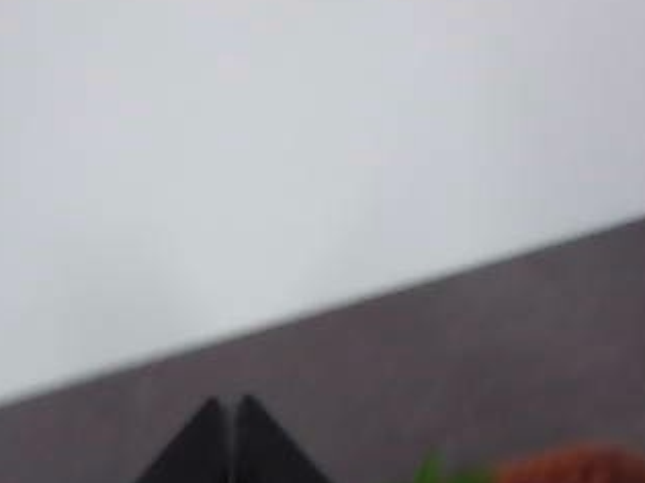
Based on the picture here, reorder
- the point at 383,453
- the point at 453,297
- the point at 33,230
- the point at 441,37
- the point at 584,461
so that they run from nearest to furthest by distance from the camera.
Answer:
1. the point at 584,461
2. the point at 383,453
3. the point at 33,230
4. the point at 441,37
5. the point at 453,297

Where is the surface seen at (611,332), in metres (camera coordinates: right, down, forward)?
(0.217, 0.068, 0.737)

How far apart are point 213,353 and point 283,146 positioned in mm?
186

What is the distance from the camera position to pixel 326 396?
0.71 m

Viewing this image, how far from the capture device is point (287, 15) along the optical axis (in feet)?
2.35

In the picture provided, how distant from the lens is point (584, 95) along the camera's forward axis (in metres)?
0.83

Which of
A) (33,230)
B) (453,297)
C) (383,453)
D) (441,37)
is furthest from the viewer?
(453,297)

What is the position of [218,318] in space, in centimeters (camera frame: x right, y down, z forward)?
(-9.0, 6.6, 79.7)

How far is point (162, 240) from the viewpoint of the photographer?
29.61 inches

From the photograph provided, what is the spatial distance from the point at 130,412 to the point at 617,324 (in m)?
0.38

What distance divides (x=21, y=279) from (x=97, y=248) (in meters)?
0.06

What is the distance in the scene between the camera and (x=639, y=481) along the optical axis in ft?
1.67

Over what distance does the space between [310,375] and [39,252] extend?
235 mm

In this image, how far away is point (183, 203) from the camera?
0.74m

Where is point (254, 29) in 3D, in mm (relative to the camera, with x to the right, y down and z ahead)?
(-52, -164, 712)

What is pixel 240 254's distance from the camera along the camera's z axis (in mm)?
780

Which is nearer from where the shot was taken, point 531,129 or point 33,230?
point 33,230

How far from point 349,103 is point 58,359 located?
0.32 metres

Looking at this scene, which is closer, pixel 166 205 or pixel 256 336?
pixel 166 205

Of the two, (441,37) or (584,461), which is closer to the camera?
(584,461)

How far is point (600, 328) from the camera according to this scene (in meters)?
0.74

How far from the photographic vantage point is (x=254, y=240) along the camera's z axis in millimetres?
780

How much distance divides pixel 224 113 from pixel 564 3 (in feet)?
0.98
